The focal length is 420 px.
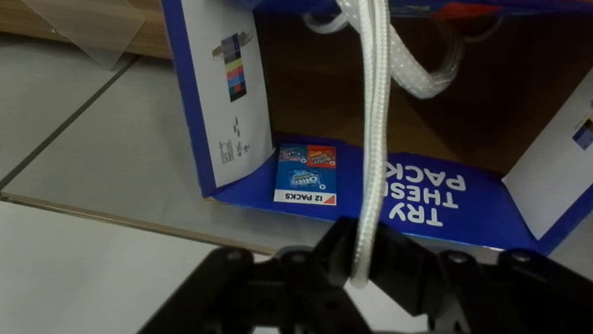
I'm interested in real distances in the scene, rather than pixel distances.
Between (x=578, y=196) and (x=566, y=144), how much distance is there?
38 mm

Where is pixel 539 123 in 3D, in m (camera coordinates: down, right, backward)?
(-0.034, 0.194, -0.346)

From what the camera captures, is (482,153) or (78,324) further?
(482,153)

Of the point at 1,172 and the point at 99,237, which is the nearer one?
the point at 99,237

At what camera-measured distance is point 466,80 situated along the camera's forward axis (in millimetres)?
452

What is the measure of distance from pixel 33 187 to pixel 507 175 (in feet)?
1.286

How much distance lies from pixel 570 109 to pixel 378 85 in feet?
0.680

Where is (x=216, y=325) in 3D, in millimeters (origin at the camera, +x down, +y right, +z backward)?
(38, -19, -99)

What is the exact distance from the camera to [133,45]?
1.616 ft

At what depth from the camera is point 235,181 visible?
311 millimetres

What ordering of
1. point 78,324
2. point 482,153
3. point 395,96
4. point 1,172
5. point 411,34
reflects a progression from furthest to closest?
point 395,96, point 411,34, point 482,153, point 1,172, point 78,324

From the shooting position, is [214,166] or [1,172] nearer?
[214,166]

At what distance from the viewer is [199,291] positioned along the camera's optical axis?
10.7 centimetres

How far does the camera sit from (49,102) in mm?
434

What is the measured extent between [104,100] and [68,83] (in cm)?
5.5

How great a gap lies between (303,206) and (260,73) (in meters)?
0.099

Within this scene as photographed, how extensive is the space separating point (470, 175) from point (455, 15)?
0.157 m

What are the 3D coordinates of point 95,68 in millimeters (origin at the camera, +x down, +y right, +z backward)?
(-116, -236, -491)

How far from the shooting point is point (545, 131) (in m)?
0.316

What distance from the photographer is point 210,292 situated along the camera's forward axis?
4.17 inches

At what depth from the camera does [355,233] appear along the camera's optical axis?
16.0 cm

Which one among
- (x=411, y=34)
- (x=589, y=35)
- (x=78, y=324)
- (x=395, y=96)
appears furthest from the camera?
(x=395, y=96)

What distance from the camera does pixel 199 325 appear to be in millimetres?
94
